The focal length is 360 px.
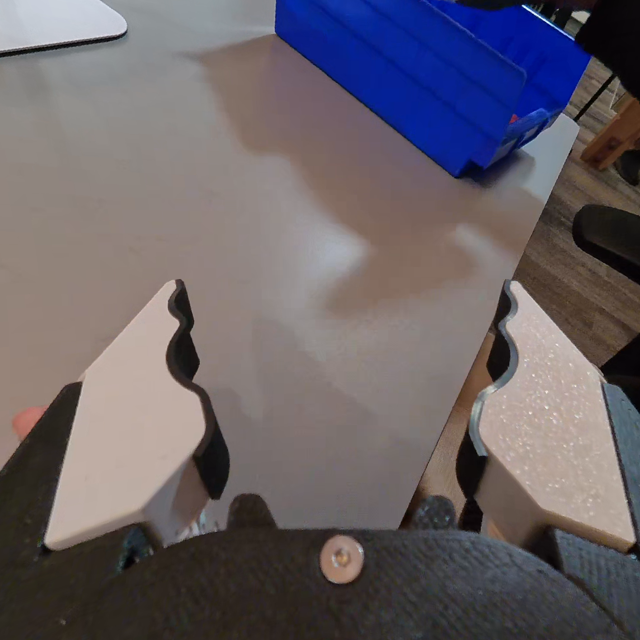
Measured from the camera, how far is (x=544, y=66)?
1.295 ft

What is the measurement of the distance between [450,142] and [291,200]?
175mm

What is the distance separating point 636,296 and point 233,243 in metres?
2.136

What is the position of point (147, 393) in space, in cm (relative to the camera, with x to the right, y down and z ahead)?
(-3.7, 1.6, 8.5)

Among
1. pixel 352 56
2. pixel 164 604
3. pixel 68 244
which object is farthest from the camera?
pixel 352 56

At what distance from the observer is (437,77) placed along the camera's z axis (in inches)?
11.89

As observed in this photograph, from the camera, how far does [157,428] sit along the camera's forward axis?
76 mm

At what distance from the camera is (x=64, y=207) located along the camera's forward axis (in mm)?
212

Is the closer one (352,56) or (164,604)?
(164,604)

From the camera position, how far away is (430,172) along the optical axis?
0.337 m

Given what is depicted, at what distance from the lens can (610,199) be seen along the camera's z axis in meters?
2.166

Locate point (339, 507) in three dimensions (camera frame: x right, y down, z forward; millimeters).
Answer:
(10, 83, 165)

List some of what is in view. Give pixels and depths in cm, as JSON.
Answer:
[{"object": "blue bin", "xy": [384, 55], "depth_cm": 32.5}, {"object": "grey table", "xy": [149, 206], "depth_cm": 22.8}]

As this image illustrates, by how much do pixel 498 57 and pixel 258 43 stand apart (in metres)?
0.247

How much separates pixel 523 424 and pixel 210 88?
1.146 feet

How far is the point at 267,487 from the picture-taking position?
162mm

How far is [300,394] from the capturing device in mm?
188
